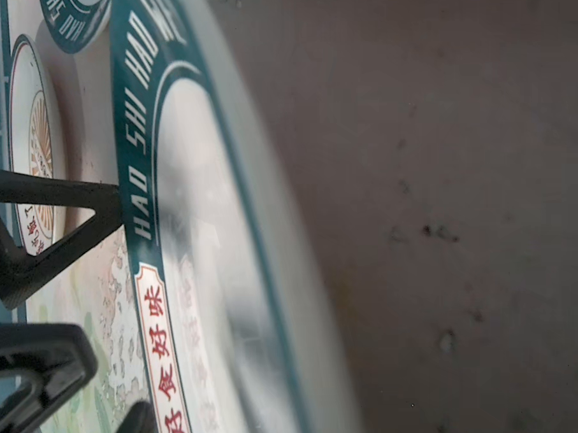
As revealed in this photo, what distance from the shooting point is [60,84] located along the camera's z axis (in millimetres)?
276

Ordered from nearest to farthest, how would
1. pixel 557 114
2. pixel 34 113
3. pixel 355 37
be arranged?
pixel 557 114
pixel 355 37
pixel 34 113

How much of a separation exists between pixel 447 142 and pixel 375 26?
0.027m

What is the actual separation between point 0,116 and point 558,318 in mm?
580

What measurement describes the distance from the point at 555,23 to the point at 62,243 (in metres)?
0.165

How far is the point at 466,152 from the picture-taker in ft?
0.274

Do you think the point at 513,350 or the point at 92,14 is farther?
the point at 92,14

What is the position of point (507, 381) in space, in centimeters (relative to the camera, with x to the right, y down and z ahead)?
(3.7, 2.6, 8.5)

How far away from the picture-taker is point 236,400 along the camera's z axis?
4.91 inches

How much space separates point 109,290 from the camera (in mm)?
239

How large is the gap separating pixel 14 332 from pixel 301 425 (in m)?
0.065

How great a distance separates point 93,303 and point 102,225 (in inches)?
4.85

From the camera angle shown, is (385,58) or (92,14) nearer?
(385,58)

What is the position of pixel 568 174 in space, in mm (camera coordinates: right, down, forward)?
(42, -7, 73)

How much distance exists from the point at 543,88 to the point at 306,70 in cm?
5.1

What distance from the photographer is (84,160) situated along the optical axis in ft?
0.832

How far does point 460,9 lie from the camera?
0.079 metres

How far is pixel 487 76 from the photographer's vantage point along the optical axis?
7.8 centimetres

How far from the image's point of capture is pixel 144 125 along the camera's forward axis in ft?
0.454

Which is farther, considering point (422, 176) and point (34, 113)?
point (34, 113)

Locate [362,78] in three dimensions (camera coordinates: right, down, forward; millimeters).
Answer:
(16, -29, 96)

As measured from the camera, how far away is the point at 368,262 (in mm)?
103

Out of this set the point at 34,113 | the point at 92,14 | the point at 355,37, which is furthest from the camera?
the point at 34,113
